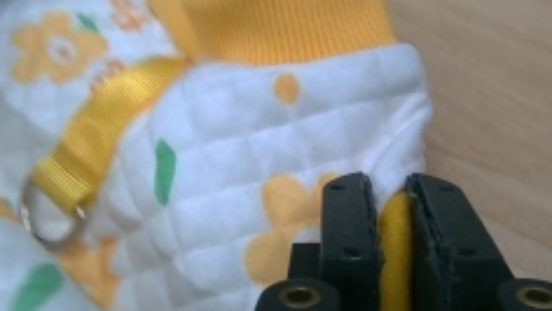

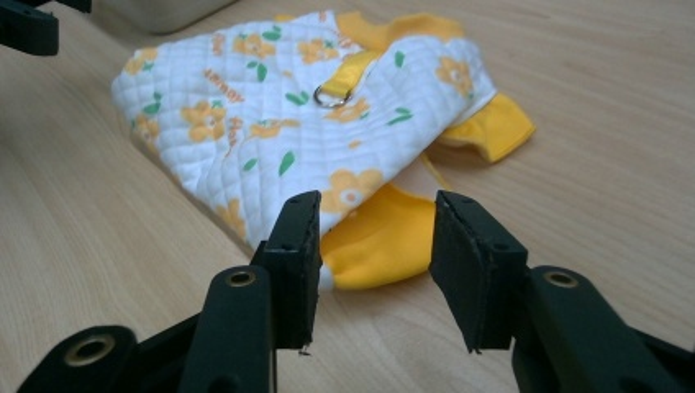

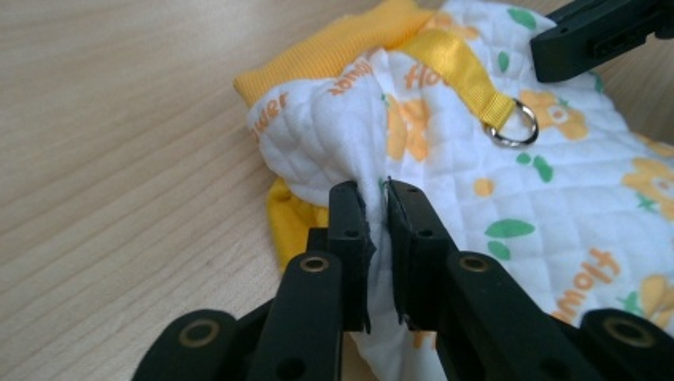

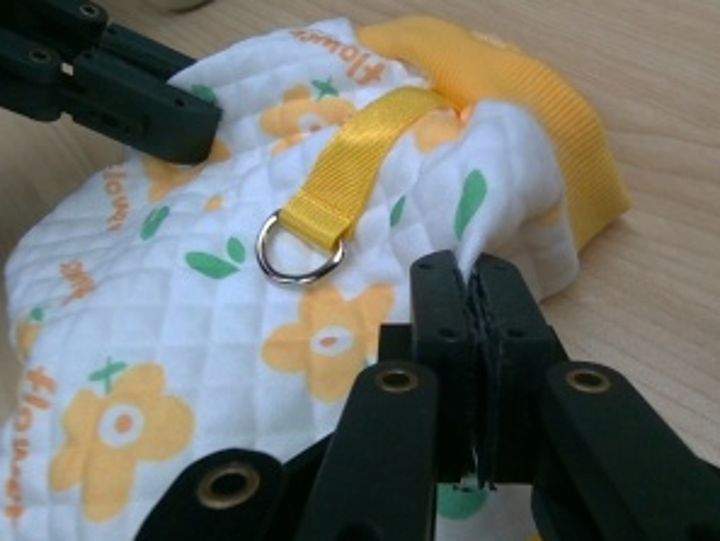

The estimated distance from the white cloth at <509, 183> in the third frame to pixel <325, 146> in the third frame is 55 mm.
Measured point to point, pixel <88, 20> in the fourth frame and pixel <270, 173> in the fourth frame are 89 mm apart.
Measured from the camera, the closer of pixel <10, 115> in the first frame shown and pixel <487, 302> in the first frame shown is pixel <487, 302> in the first frame shown.
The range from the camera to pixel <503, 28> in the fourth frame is 207 mm.
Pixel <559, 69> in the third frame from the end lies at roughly 245 mm from the camera.
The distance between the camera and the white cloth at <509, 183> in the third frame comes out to 100 mm.
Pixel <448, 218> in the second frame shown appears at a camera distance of 90 mm.
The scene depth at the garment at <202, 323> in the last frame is 104 mm.
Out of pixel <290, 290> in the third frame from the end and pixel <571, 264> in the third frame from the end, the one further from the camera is pixel <571, 264> in the third frame from the end.
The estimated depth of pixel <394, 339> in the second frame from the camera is 151 mm.
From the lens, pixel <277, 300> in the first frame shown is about 65 mm away.
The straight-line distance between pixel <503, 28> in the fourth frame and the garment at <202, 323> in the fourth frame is 174 mm.
